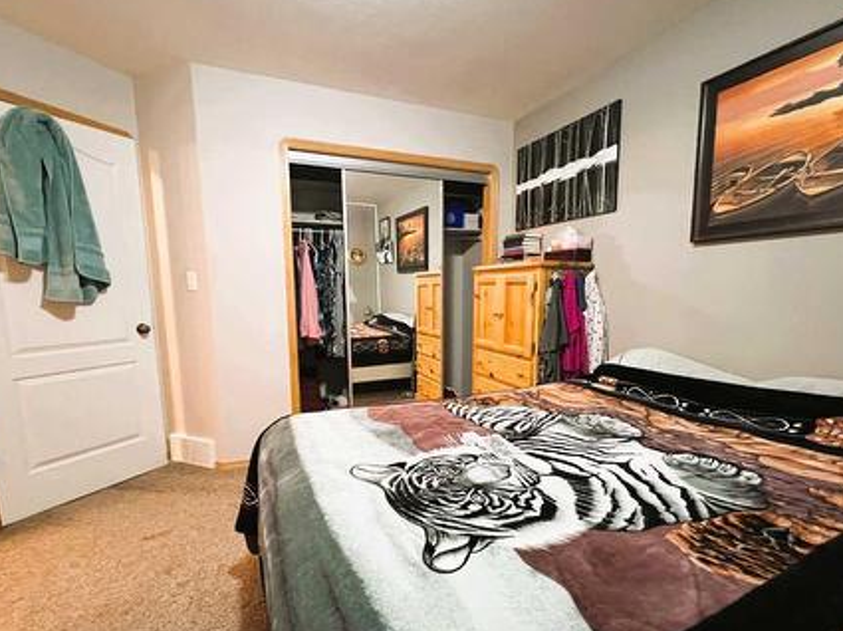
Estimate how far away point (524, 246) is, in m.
2.668
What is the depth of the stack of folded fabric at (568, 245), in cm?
242.8
